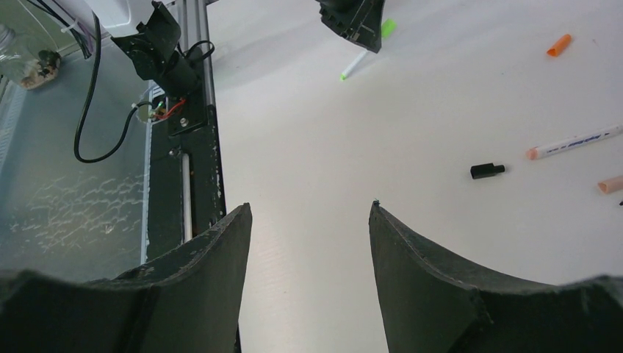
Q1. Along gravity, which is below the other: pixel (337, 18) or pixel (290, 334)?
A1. pixel (290, 334)

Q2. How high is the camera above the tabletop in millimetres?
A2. around 361mm

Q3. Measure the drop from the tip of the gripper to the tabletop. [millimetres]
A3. around 226mm

